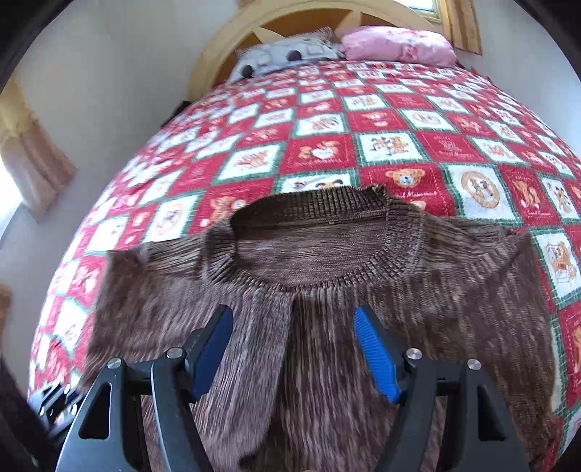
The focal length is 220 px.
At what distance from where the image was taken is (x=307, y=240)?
181 millimetres

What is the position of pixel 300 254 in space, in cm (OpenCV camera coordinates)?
(0.6, 0.4, 17.5)

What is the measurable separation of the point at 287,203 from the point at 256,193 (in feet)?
0.20

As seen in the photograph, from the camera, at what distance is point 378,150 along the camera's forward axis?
23.8cm

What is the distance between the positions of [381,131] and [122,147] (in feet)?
5.66

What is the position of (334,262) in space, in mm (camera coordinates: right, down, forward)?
(31, 9, 163)

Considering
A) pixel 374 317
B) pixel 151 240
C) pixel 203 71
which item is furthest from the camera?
pixel 203 71

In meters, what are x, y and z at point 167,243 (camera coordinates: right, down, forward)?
(-0.138, -0.007, 0.218)

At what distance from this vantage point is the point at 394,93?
13.92 inches

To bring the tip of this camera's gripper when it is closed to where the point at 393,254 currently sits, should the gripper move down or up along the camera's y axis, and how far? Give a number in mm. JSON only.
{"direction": "up", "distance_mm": 33}

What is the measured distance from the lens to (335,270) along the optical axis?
0.16m

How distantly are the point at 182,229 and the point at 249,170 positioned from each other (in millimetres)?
110

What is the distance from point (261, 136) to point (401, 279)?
31.1 cm

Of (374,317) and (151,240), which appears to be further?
(151,240)

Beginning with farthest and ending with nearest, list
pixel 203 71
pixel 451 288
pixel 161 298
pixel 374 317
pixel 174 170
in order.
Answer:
1. pixel 203 71
2. pixel 174 170
3. pixel 161 298
4. pixel 451 288
5. pixel 374 317

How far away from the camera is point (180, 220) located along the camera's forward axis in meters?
0.24

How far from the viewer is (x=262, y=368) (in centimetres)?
12.3

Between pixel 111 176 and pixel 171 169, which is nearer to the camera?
pixel 171 169

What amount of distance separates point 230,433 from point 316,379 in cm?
7.1

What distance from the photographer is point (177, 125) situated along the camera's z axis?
2.098 feet

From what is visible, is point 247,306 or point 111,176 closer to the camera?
point 247,306

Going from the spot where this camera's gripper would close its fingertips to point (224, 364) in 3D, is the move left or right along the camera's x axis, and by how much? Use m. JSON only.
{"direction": "left", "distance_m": 0.047}

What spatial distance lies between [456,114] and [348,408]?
1.533 ft

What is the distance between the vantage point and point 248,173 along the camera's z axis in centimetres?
26.1

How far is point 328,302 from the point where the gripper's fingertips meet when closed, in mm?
24

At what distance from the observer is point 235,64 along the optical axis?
1.03 meters

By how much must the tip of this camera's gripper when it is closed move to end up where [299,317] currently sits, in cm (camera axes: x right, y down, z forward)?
(0.3, 0.6, 0.8)
